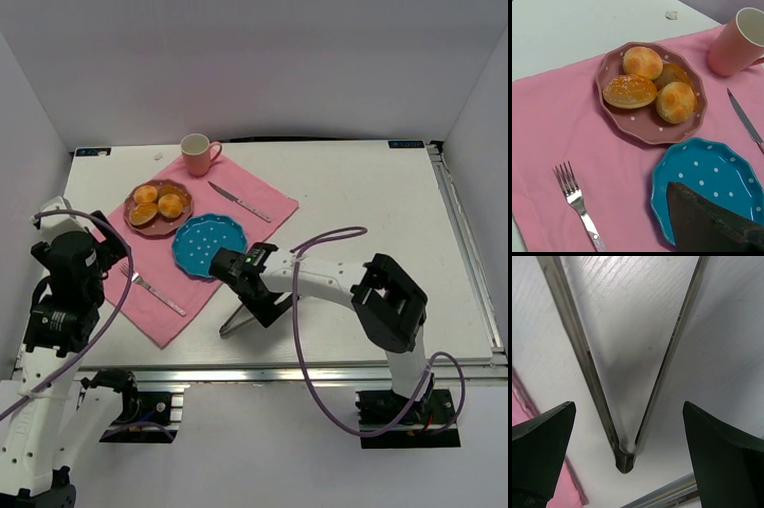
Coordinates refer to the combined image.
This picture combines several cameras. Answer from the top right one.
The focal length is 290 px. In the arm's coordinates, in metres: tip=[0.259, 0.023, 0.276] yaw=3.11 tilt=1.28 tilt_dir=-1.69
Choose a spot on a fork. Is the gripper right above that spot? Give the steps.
Fork: pixel (575, 200)
Going straight down, the gripper lands at: (543, 238)
Gap right in the picture ≈ 0.041 m
Gap up in the picture ≈ 0.052 m
Picture right, in the arm's axes = (cos(yaw), sin(yaw)) = (cos(3.11), sin(3.11)) = (-1.000, 0.032)
Picture up, in the arm's axes = (-sin(yaw), cos(yaw)) = (-0.032, -1.000)
Move = gap right × picture right + gap up × picture up = 0.041 × (-1.000, 0.032) + 0.052 × (-0.032, -1.000) = (-0.043, -0.051) m
Target = tip + move = (0.259, 0.023) + (-0.043, -0.051) = (0.216, -0.028) m
Distance to move = √((-0.043)² + (-0.051)²) = 0.067 m
Lined up (within 0.02 m)? 0.067 ≥ 0.02, so no
